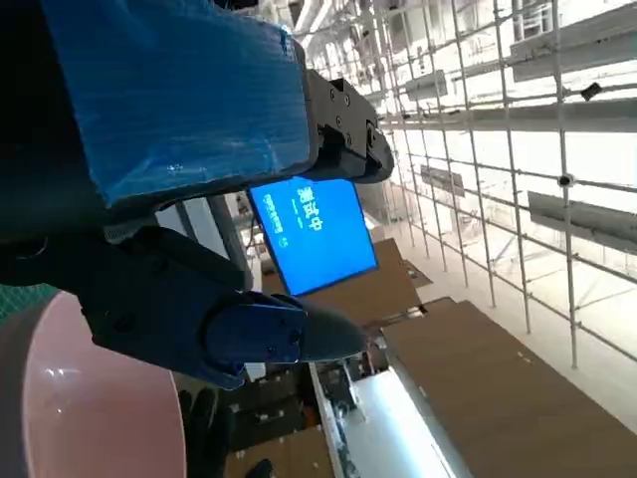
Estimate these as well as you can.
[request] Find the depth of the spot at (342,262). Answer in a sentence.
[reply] The estimated depth of the spot at (342,262) from the camera is 1.34 metres.
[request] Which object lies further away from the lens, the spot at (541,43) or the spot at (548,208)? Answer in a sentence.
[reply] Between the spot at (541,43) and the spot at (548,208), the more distant from the lens is the spot at (548,208).
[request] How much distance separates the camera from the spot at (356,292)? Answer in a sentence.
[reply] The camera sees the spot at (356,292) at a depth of 3.60 metres.
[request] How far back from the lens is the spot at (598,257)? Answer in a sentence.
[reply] From where the picture was taken, the spot at (598,257) is about 3.01 metres away.
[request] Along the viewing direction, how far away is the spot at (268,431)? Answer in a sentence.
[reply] The distance from the camera to the spot at (268,431) is 2.60 metres.
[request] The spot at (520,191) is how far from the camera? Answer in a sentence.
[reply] Along the camera's viewing axis, the spot at (520,191) is 3.64 metres out.
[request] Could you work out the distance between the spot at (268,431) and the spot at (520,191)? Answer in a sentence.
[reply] The distance from the spot at (268,431) to the spot at (520,191) is 3.01 metres.
